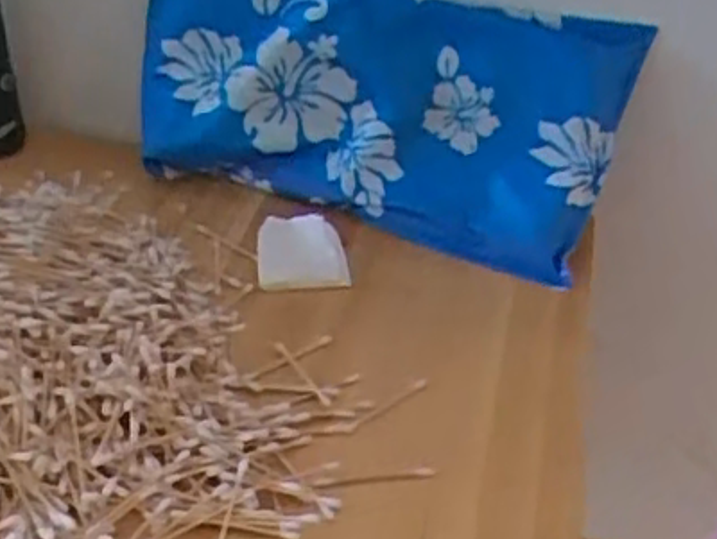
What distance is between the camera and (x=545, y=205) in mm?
704

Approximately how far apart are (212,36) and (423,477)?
12.82 inches

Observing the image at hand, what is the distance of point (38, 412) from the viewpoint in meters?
0.560

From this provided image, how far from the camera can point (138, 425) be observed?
562 millimetres

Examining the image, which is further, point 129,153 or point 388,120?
point 129,153

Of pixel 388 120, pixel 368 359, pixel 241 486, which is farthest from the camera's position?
pixel 388 120

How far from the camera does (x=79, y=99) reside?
854 mm

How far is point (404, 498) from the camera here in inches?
22.12

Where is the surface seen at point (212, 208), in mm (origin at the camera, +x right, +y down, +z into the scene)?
(-106, -44, 731)

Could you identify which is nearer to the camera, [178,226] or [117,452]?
[117,452]

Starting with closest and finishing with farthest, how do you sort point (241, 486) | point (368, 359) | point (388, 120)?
point (241, 486), point (368, 359), point (388, 120)

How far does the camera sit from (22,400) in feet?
1.833

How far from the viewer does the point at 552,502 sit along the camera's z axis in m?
0.586

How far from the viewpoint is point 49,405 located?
56.4cm

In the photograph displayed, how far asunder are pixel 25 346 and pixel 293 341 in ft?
0.526

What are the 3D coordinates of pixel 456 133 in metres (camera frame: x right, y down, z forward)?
(0.069, -0.096, 0.707)

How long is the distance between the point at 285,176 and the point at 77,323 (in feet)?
0.656

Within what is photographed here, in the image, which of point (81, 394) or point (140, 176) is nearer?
point (81, 394)

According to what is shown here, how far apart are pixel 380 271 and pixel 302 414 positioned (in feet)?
0.427

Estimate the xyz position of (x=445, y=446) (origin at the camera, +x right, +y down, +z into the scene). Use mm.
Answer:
(51, 104, 595)

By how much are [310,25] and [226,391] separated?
249 millimetres

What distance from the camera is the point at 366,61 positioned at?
685 mm

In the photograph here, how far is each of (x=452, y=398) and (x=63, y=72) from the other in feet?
1.369
